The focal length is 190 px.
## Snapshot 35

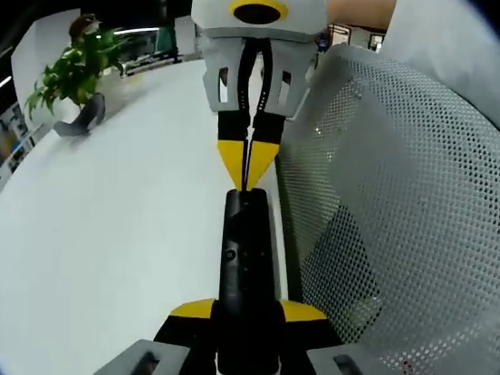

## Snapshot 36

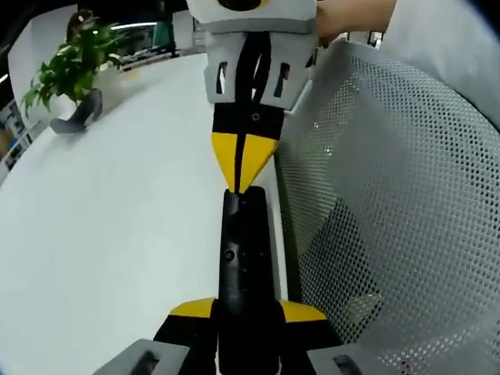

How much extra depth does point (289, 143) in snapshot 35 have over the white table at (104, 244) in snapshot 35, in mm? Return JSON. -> {"value_mm": 80}
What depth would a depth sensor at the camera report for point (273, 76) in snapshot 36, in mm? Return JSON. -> {"value_mm": 109}
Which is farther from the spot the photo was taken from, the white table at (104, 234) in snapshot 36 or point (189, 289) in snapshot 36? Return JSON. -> {"value": "white table at (104, 234) in snapshot 36"}
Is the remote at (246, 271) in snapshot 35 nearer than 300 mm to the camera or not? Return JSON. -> {"value": true}
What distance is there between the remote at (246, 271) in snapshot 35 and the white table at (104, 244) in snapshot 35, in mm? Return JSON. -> {"value_mm": 150}
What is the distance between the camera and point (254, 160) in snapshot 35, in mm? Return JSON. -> {"value_mm": 143}
